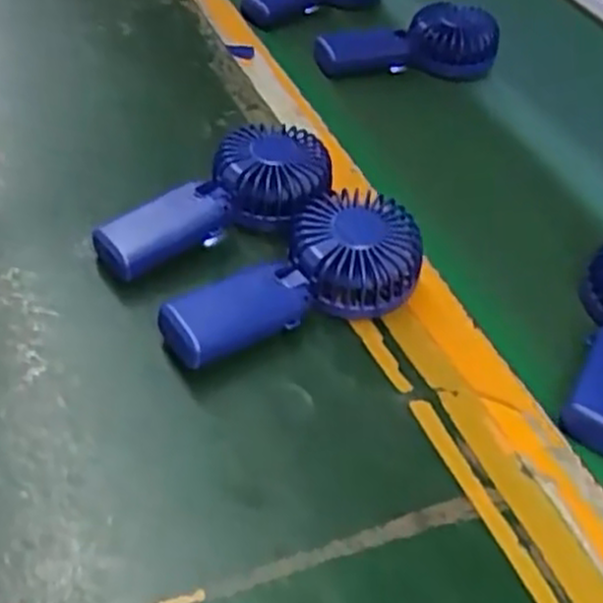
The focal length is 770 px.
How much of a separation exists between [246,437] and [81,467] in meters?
0.094

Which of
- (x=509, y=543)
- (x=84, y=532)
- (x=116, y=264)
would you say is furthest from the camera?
(x=116, y=264)

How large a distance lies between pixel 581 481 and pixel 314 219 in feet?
0.716

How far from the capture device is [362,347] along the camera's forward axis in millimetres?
502

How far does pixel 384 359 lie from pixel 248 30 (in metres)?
0.388

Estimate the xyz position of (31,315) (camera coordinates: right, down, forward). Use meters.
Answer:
(-0.168, 0.009, 0.468)

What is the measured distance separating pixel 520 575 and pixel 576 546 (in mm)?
39

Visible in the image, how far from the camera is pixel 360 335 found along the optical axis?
508mm

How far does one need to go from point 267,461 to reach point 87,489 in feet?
0.326

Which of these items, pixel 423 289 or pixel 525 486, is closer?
pixel 525 486

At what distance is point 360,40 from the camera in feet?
2.419

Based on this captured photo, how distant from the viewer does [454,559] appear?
1.391 ft

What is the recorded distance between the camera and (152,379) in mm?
464

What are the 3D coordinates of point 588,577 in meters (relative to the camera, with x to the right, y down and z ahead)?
(0.144, 0.138, 0.432)

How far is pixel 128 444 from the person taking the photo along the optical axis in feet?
1.415

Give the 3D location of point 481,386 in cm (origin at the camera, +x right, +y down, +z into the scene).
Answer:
(10.9, 5.0, 49.8)

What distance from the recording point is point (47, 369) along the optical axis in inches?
17.59

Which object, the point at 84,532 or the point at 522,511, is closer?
the point at 84,532

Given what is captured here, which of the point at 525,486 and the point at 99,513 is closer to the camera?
the point at 99,513

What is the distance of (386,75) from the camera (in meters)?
0.729

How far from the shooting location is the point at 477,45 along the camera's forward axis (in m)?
0.720

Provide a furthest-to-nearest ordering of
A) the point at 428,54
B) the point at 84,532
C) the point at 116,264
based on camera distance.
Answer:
the point at 428,54 > the point at 116,264 > the point at 84,532

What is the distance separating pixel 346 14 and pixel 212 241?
378 millimetres
